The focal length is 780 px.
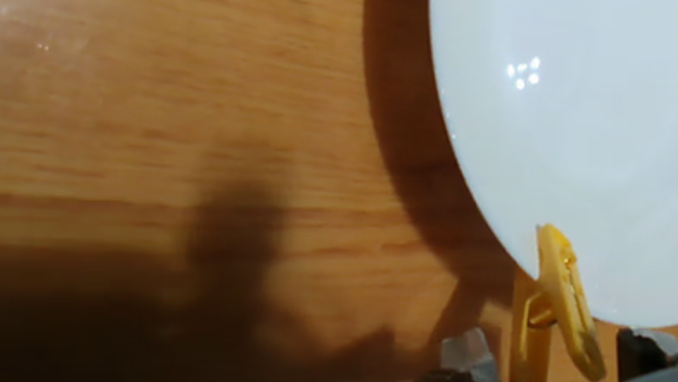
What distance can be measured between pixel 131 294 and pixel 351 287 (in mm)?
64

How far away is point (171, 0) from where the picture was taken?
0.204 meters

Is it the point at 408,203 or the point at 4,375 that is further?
the point at 408,203

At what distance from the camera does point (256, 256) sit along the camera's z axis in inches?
8.71

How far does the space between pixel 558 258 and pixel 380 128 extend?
6.5 cm

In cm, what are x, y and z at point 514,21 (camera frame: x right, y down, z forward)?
(5.6, -5.4, 24.6)

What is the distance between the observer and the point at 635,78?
0.274m

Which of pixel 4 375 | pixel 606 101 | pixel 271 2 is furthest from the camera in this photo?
pixel 606 101

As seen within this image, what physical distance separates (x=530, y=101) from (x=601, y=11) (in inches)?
1.76

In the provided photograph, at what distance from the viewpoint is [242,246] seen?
0.719 ft

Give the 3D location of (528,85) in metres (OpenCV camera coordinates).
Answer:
(0.062, -0.035, 0.251)

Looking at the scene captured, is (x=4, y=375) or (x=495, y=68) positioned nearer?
(x=4, y=375)

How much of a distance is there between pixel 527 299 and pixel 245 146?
0.298ft

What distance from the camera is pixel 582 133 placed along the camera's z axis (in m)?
0.264

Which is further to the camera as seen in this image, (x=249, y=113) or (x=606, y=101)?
(x=606, y=101)

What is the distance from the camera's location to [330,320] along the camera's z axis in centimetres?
23.4

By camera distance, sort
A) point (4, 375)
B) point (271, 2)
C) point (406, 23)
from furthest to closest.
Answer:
point (406, 23) > point (271, 2) > point (4, 375)

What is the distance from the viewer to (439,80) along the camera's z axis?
206 mm

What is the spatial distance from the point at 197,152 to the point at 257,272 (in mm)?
37

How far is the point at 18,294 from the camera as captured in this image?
0.194 metres

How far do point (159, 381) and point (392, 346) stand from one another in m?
0.071

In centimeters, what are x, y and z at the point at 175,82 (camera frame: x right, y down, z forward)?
(-4.2, -2.8, 20.6)

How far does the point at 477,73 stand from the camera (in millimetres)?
234
